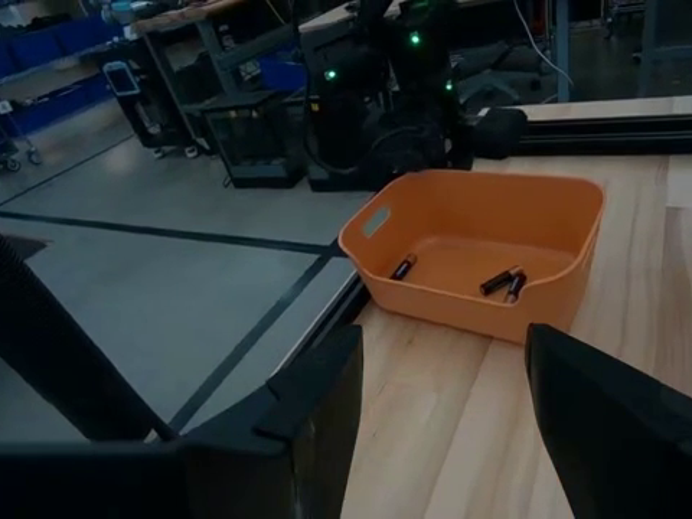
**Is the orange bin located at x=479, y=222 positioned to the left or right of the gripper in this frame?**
Right.

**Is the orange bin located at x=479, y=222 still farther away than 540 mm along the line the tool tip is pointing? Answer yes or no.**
No.

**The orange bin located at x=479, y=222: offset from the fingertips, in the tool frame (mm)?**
69 mm to the right, 65 mm down, 356 mm forward.

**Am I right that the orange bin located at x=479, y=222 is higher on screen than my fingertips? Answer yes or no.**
Yes.

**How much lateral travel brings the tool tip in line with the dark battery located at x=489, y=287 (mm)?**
70 mm to the right.

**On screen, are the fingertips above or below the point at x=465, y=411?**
Above.

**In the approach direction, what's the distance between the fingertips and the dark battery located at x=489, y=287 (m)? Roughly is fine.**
0.29 m.

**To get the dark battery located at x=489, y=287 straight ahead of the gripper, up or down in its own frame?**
Down.

